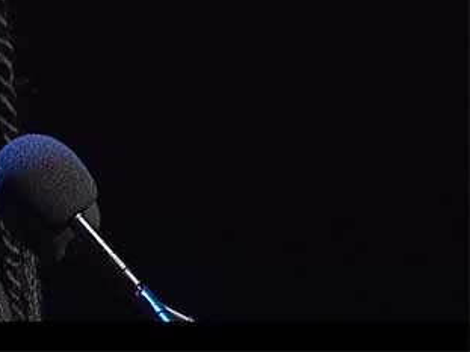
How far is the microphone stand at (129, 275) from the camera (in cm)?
435.6
